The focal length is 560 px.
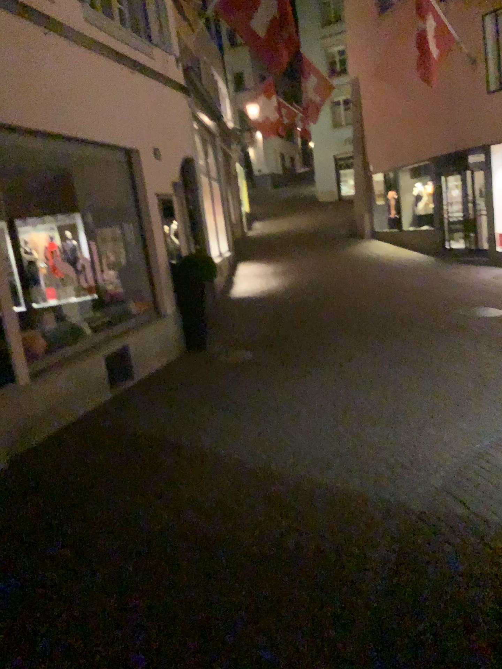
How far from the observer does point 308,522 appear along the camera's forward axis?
322 cm

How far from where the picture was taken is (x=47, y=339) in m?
4.95

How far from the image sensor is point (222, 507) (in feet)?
11.4

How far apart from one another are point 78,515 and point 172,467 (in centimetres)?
81

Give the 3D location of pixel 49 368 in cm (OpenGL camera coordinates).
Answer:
(-174, -36, -489)

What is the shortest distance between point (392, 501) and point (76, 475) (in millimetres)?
2198

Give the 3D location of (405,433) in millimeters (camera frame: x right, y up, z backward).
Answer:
(1276, -876, -4617)

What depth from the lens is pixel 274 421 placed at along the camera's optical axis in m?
4.93

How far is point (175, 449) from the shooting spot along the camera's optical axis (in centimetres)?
440

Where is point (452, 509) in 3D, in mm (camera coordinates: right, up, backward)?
(1189, -1072, -3303)

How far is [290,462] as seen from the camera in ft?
13.5

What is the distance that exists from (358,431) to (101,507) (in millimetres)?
2174

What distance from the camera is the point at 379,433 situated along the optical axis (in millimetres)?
4621

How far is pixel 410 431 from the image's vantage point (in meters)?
4.67

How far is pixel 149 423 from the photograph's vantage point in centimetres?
493
